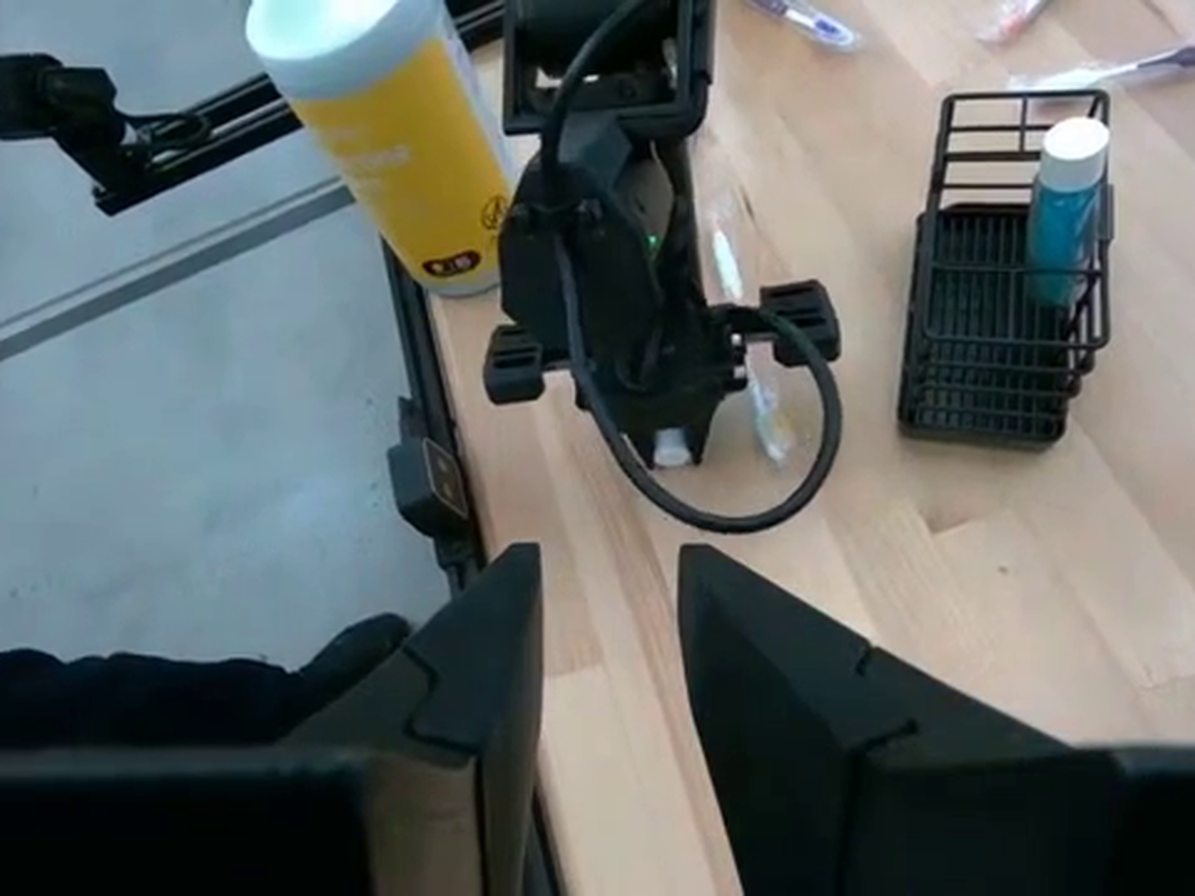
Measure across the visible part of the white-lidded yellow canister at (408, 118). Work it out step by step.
Actual size ≈ 9.6 cm
Edges: (340, 167), (474, 72)
Size in the image = √((474 - 340)² + (167 - 72)²) = 164 px
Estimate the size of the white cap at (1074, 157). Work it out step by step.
Actual size ≈ 2.9 cm
Edges: (1074, 118), (1074, 190)
Size in the image = 190 - 118 = 72 px
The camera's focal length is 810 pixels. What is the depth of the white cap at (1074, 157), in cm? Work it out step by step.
Distance from the camera = focal length · actual size / size in the image = 810 · 2.9 / 72 = 32.6 cm
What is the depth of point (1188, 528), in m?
0.39
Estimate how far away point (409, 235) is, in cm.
53.3
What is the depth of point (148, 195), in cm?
76.4
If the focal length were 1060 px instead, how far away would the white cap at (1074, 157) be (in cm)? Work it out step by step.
Distance from the camera = focal length · actual size / size in the image = 1060 · 2.9 / 72 = 42.7 cm
